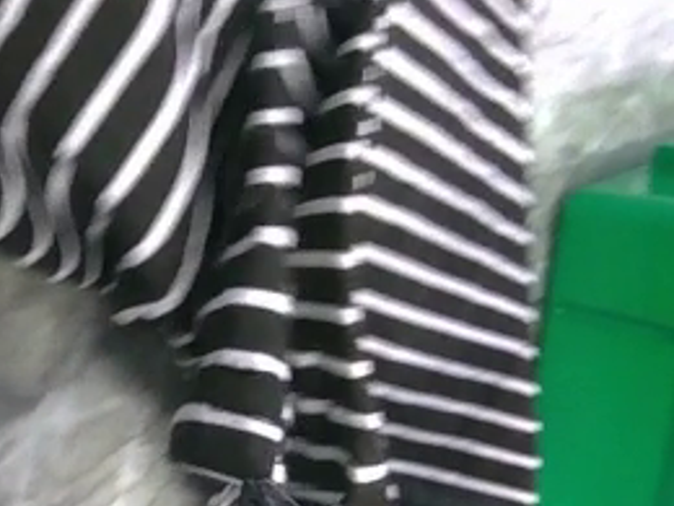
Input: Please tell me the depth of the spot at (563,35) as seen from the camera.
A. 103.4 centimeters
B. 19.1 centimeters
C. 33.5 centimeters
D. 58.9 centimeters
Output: C
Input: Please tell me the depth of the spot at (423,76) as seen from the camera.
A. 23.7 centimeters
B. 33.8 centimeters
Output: A
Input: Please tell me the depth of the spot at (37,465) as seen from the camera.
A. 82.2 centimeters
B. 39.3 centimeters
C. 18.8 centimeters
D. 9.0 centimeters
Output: C
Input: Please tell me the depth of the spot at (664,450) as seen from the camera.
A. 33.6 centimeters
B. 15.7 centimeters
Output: A
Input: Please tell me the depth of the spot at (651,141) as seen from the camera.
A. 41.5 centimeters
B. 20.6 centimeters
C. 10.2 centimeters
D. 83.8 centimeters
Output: A
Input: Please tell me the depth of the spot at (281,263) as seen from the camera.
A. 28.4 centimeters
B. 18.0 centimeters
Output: B
